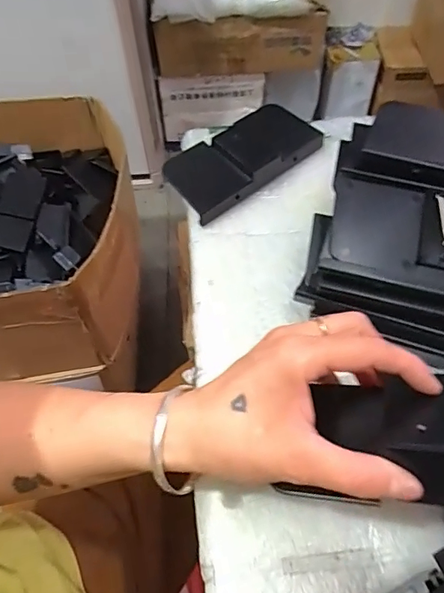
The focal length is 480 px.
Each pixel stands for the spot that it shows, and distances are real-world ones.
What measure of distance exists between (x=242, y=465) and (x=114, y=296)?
27.04 inches

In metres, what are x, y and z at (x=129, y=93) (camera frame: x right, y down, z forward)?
(-0.320, -0.699, 1.627)

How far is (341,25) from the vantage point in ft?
5.251

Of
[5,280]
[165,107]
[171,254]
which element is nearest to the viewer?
[5,280]

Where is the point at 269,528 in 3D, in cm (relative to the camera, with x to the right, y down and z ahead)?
(2.9, 14.3, 30.2)

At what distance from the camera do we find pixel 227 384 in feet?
0.814

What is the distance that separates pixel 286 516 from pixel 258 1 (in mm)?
1362

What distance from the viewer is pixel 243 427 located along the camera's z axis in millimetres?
236

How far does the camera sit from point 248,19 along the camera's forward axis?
1.308 metres

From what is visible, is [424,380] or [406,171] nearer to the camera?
[424,380]

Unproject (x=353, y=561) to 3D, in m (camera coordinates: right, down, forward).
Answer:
(0.079, 0.159, 0.293)

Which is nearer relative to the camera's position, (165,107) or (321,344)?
(321,344)

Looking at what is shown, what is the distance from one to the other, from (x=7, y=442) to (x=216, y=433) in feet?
0.418

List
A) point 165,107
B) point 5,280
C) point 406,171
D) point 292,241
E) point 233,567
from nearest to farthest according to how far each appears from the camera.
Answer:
point 233,567 → point 406,171 → point 292,241 → point 5,280 → point 165,107

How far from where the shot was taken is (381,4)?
1.583 meters

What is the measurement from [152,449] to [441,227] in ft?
0.793

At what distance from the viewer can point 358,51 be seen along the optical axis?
1552 mm

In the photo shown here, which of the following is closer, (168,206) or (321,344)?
(321,344)

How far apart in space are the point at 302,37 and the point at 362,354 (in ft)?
4.480

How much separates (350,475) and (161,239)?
1.212 metres

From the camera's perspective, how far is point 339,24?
1.599 meters

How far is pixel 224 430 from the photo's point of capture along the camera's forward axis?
240 millimetres

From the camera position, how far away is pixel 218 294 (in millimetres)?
407
